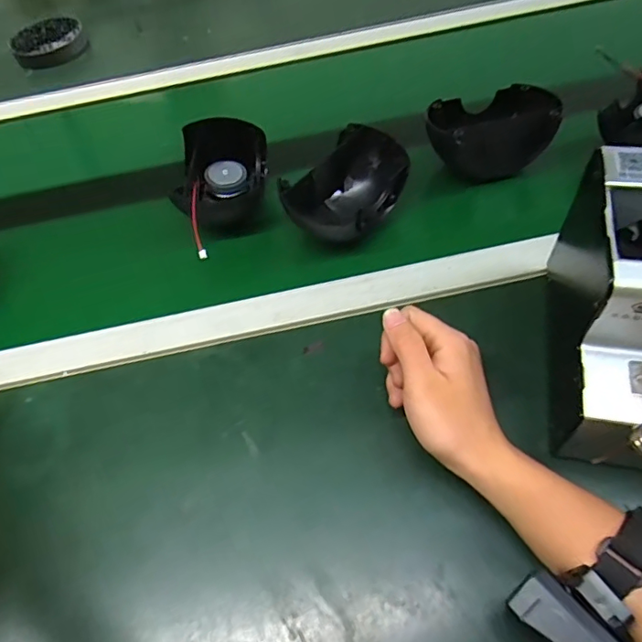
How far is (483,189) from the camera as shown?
0.60 meters

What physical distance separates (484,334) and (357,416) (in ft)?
0.45

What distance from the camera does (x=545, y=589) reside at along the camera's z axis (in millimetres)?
300

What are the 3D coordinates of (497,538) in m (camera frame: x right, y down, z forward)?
(0.123, 0.152, 0.368)

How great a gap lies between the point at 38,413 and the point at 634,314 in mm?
470

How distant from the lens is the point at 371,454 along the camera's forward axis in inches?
16.16

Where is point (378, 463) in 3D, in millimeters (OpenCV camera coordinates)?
(44, 110, 407)

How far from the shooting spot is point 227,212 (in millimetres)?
569

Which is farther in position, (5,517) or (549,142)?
(549,142)

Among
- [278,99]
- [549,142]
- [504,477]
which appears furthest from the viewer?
[278,99]

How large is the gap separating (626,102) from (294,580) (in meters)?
0.57

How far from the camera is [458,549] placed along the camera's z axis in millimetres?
372

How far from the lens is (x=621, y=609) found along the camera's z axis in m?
0.29

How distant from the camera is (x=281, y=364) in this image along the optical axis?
46.4 cm

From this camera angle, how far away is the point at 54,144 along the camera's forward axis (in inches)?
41.64

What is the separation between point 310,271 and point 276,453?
0.936 ft

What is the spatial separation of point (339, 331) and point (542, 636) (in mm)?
268

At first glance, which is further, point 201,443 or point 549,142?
point 549,142

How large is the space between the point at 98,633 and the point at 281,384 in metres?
0.22

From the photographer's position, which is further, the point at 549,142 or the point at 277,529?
the point at 549,142

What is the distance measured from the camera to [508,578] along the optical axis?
35.8 centimetres

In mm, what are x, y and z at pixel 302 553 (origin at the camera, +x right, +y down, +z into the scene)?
(-14, 169, 382)

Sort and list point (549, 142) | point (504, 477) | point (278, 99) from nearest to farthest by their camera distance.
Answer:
point (504, 477), point (549, 142), point (278, 99)
